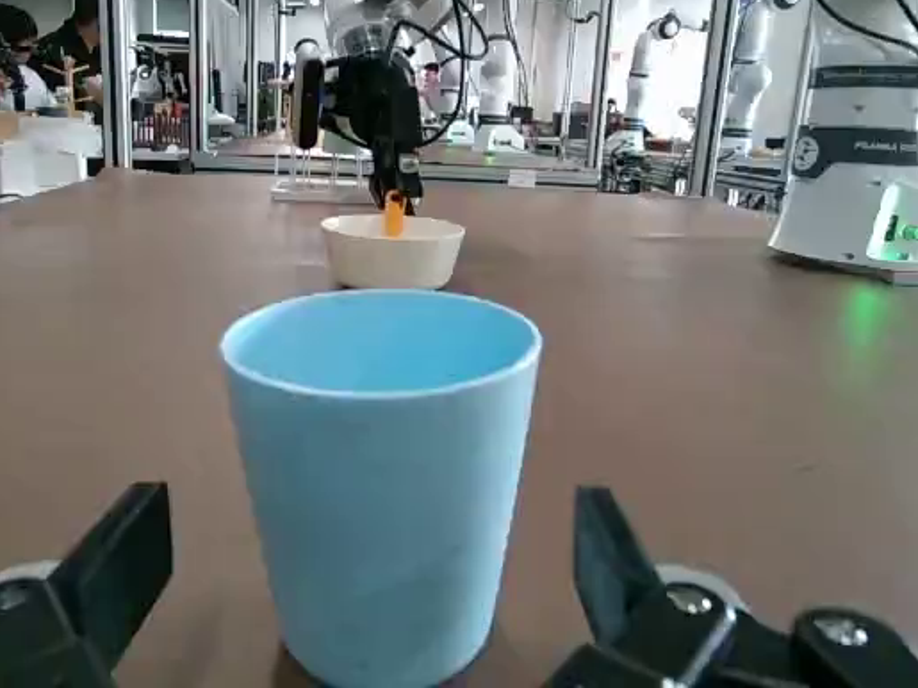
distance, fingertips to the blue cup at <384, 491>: 1.1 cm
